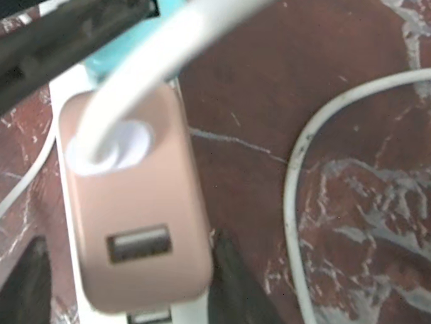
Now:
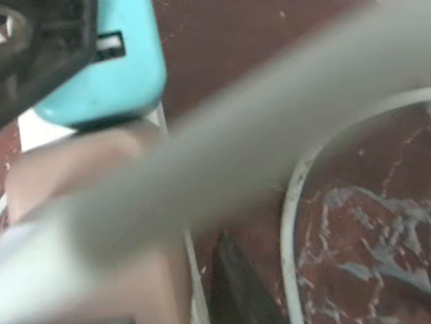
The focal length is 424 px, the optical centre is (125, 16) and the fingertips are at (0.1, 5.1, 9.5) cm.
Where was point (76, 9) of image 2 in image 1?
out of view
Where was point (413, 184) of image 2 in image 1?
[403, 157]
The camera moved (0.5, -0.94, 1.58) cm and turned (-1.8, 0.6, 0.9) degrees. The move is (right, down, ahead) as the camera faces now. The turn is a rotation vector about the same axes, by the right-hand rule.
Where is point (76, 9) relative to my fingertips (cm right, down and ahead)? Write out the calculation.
In image 1: out of view, so can't triangulate
Depth ≈ 7.6 cm
Right of the camera = (x − centre x) × depth ÷ focal length = (76 − 125) × 7.6 ÷ 424 = -0.9 cm
Down from the camera = (y − centre y) × depth ÷ focal length = (9 − 16) × 7.6 ÷ 424 = -0.1 cm
Offset = (right, down, depth) − fingertips = (-0.9, -0.1, 7.6) − (0.1, 5.1, 9.5) = (-1.0, -5.2, -1.9) cm
Would the fingertips close on that exact spot? no
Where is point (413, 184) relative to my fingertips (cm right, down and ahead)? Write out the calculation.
In image 1: (403, 157)
Lens distortion: small
With the camera's turn undone = (403, 157) rotated by (1.8, -0.6, -0.9) degrees = (396, 137)
Disparity in y = 137 − 184 = -47 px
Pixels from centre = 137 − 16 = 121 px
Depth = (focal length × move down − pixels from centre × move ahead) ÷ disparity = (424 × (-0.94) − 121 × 1.58) ÷ (-47) = (-398.56 − 191.18) ÷ (-47) = -589.74 ÷ (-47) = 12.5 cm
Right of the camera ≈ 8.5 cm
Down from the camera ≈ 4.7 cm
Offset = (right, down, depth) − fingertips = (8.5, 4.7, 12.5) − (0.1, 5.1, 9.5) = (8.4, -0.4, 3.0) cm
Would the fingertips close on that exact spot? no
